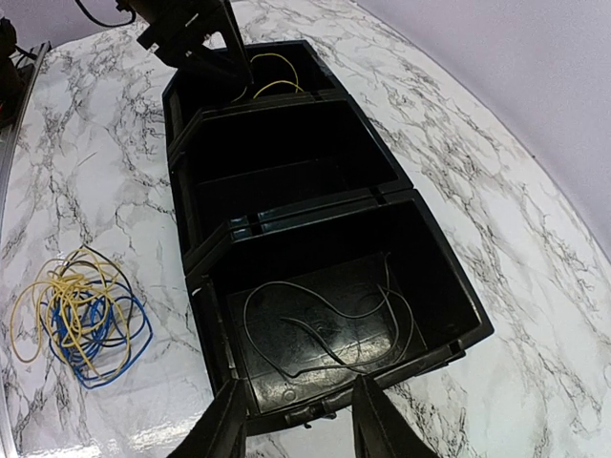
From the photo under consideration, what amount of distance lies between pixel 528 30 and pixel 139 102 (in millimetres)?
577

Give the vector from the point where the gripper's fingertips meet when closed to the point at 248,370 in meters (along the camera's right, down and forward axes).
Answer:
(-0.038, 0.055, 0.134)

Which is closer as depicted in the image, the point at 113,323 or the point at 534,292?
the point at 113,323

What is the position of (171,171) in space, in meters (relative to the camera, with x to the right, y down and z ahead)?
(-0.114, -0.050, 0.280)

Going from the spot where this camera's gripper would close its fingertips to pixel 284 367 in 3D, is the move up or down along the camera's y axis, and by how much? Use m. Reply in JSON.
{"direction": "down", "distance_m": 0.054}

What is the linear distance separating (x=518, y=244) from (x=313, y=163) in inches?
9.92

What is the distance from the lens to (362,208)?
0.723ft

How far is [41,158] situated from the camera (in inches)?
12.77

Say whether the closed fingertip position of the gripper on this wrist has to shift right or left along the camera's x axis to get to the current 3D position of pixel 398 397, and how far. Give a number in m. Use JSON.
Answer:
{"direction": "right", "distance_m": 0.078}

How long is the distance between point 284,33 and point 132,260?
469 mm

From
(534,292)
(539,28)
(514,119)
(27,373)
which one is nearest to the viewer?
(27,373)

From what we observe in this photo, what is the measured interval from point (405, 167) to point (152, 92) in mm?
349

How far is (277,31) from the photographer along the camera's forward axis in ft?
1.72

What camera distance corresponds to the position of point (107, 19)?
0.55m

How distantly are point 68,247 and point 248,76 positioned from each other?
236 millimetres

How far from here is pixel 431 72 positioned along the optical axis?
499 millimetres

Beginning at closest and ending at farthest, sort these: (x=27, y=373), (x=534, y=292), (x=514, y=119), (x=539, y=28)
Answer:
(x=27, y=373)
(x=534, y=292)
(x=539, y=28)
(x=514, y=119)

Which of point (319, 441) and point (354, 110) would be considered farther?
point (354, 110)

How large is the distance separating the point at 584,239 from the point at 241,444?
0.48 meters

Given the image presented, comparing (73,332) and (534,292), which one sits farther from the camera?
(534,292)

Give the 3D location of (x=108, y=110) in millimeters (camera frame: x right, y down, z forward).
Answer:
(-257, -158, 378)

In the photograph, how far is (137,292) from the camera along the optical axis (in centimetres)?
25.4

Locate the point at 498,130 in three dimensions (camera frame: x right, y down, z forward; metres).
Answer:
(0.312, -0.149, 0.432)

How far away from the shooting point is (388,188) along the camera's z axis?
233 mm

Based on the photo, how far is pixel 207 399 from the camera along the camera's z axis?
0.21 metres

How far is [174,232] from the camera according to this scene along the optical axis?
28.8cm

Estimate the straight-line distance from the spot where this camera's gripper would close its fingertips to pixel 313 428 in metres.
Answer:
0.15
